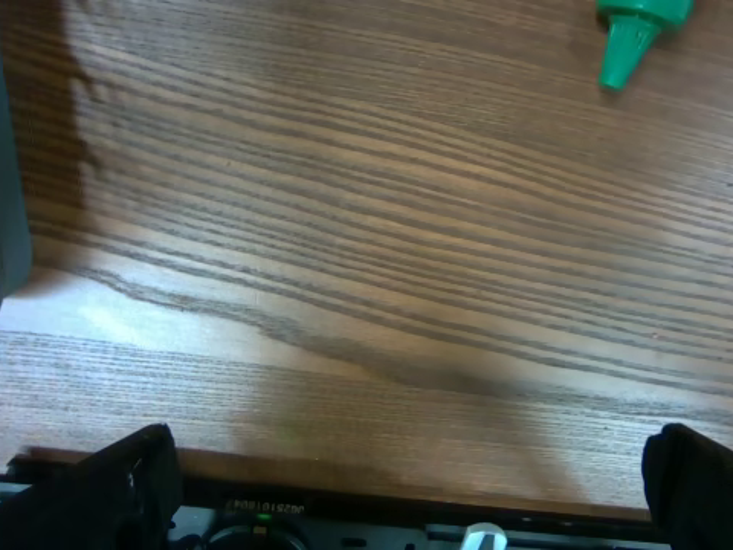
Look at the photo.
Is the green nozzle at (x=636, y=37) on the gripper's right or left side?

right

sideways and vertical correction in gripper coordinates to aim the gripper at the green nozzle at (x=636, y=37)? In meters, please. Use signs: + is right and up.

(0.100, 0.071)

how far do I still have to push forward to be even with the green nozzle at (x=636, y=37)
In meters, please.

0.180

